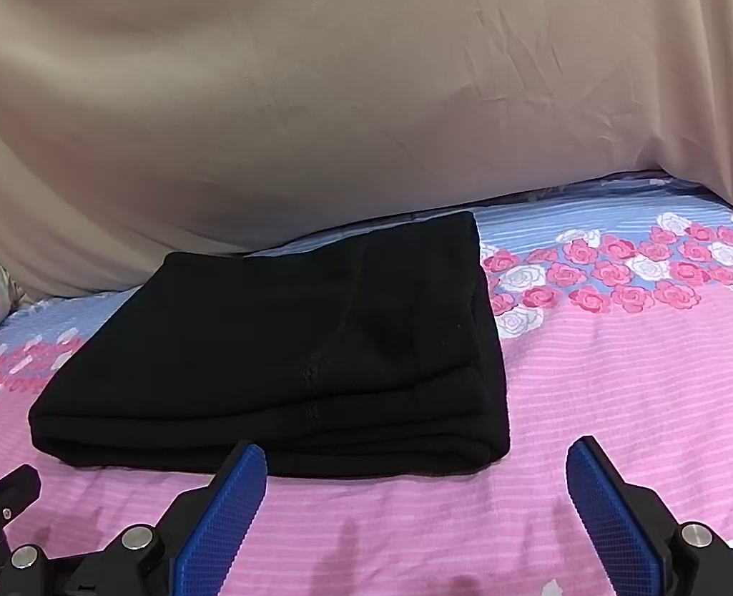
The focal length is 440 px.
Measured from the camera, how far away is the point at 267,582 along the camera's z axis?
0.152 m

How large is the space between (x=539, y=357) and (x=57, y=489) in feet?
1.077

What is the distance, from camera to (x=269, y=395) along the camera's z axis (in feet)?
0.647

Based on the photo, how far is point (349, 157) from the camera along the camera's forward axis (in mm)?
361

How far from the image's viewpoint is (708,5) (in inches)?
8.98

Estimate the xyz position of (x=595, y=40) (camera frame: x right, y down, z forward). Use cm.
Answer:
(17.4, -21.1, 27.6)

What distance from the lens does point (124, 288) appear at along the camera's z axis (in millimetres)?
539

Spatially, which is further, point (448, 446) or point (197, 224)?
point (197, 224)

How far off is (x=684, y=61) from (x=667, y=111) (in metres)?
0.053

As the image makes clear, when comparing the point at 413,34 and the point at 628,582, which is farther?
the point at 413,34

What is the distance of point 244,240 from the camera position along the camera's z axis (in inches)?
18.26

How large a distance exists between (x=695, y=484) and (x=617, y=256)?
21.7 centimetres

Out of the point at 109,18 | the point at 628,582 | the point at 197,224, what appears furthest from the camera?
the point at 197,224

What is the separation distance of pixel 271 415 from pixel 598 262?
0.869 feet

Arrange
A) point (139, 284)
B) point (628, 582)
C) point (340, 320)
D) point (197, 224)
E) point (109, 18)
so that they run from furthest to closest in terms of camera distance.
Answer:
point (139, 284) → point (197, 224) → point (109, 18) → point (340, 320) → point (628, 582)

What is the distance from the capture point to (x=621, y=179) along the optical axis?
38.9cm

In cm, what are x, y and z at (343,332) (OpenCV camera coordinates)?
(-1.2, 1.7, 22.4)

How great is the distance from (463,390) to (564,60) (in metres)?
0.279

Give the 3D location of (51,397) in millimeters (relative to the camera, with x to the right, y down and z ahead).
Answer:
(-208, 59, 230)

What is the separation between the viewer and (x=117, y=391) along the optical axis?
0.734 feet

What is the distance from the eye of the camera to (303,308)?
10.29 inches

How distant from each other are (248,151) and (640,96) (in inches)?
13.48

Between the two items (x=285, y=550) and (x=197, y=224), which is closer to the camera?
(x=285, y=550)
